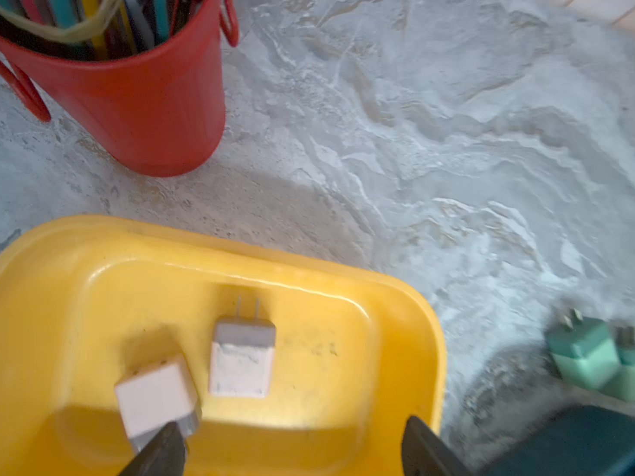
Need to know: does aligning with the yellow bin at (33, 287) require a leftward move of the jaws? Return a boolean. true
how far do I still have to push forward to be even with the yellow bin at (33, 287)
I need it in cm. 7.1
